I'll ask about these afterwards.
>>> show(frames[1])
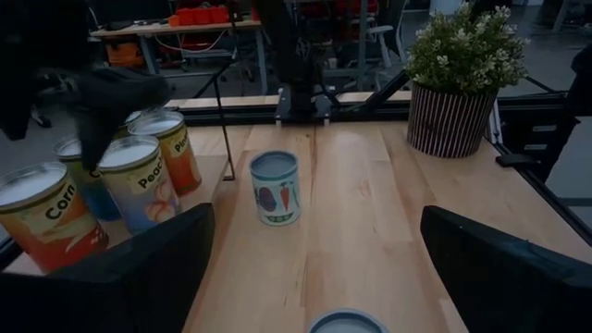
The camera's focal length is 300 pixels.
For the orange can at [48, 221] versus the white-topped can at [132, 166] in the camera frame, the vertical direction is down.
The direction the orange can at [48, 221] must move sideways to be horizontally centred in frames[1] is right.
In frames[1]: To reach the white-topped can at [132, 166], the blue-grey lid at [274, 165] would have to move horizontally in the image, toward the left.
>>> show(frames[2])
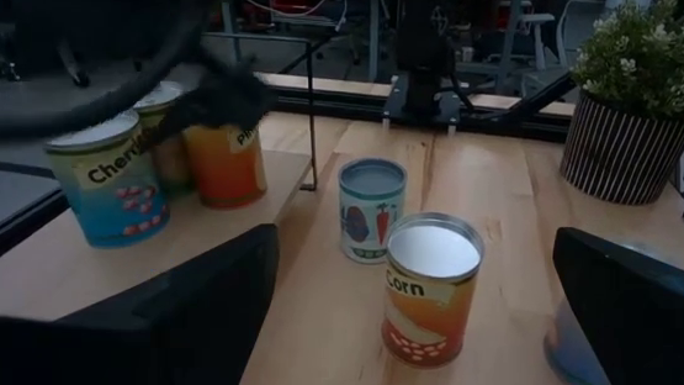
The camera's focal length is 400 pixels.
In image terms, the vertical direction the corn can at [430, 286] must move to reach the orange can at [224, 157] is up.
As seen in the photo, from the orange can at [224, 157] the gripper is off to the right.
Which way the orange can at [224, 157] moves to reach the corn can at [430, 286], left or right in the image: right.
